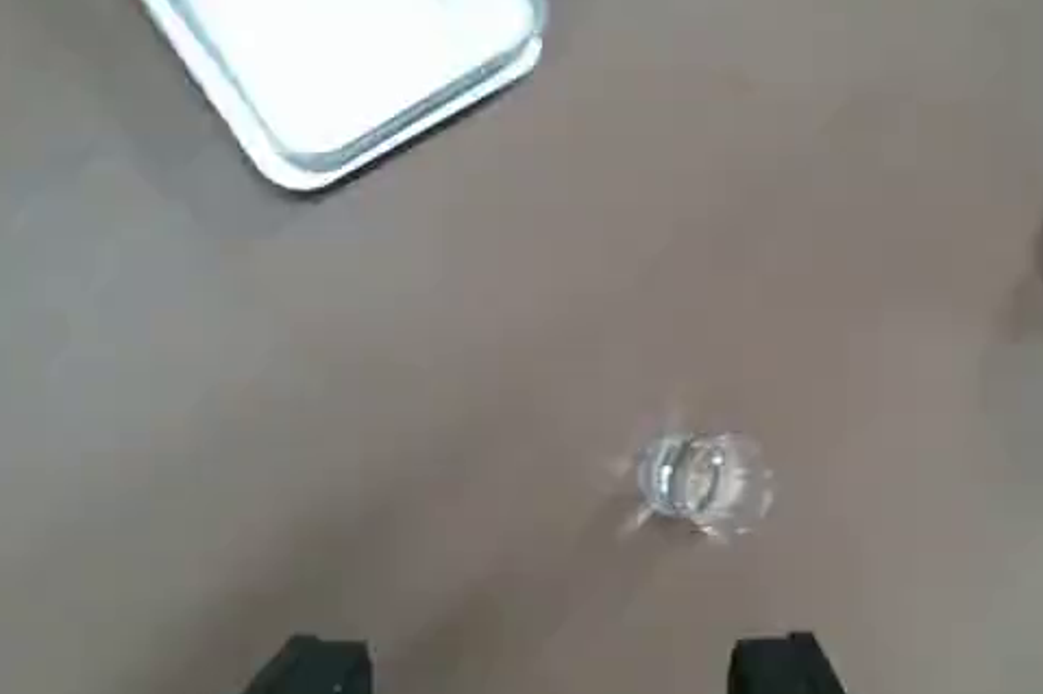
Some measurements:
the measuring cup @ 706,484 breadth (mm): 57
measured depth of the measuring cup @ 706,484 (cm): 45.2
